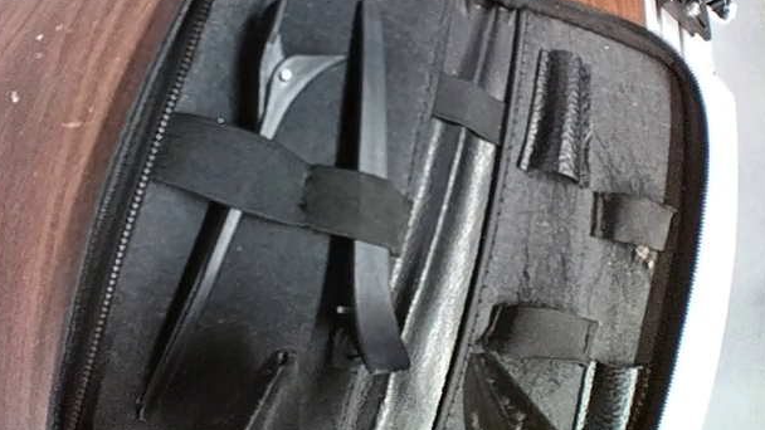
Question: in my own camera frame should I move up or down so I'm pointing straight at the black elastic strap at column 463, row 104
Reply in plain English.
Answer: As shown by the wrist cam, the gripper reaches the black elastic strap at column 463, row 104 in aim by moving up.

Question: Estimate the distance from the camera to the black elastic strap at column 463, row 104. Reply in plain English.
Answer: In this image, the depth of the black elastic strap at column 463, row 104 is roughly 14.9 centimeters.

Question: Should the TCP slide left or right to align with the black elastic strap at column 463, row 104? Reply in plain English.
Answer: To bring the tool in line with the black elastic strap at column 463, row 104, nudge it right.

